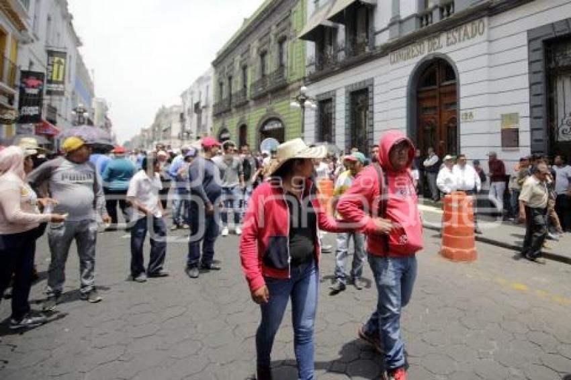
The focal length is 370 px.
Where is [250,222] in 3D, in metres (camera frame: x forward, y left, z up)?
(2.43, 0.23, -0.21)

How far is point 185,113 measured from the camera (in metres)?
56.6

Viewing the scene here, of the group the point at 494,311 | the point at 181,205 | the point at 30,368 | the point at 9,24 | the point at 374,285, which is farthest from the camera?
the point at 9,24

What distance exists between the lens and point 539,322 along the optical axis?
380 cm

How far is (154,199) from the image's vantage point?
5.20 meters

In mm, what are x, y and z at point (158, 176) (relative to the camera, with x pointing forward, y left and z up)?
(5656, 1922, 199)

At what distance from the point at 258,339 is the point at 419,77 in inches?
512

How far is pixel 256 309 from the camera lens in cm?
409

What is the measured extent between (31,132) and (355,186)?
796 inches

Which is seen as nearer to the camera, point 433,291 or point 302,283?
point 302,283

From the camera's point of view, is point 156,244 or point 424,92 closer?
point 156,244

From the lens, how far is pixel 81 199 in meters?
4.13

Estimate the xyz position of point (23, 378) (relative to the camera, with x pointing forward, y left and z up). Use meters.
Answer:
(2.79, 1.96, -1.42)

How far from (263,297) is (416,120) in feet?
42.1

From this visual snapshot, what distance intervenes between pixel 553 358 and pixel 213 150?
4571mm

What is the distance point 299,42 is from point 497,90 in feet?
43.0

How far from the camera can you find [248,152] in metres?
10.7

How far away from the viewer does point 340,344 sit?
132 inches

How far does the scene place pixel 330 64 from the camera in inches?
717

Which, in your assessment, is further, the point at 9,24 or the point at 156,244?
the point at 9,24

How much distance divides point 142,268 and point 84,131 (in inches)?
128

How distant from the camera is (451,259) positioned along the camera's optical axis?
6273 millimetres

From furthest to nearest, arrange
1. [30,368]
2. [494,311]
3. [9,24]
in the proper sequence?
[9,24], [494,311], [30,368]
